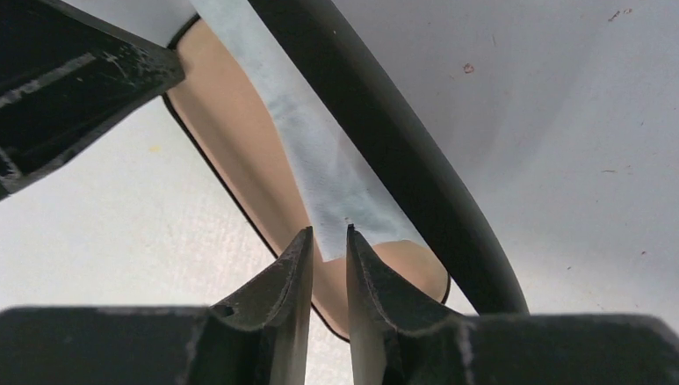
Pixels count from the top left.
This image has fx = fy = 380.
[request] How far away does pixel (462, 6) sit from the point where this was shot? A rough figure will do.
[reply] approximately 16 centimeters
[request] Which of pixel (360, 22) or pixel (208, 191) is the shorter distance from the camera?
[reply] pixel (360, 22)
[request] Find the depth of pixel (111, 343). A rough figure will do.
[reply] approximately 3 centimeters
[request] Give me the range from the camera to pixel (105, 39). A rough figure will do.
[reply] approximately 13 centimeters
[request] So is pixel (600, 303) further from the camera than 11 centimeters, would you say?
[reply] yes
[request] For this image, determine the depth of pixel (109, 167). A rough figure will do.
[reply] approximately 19 centimeters
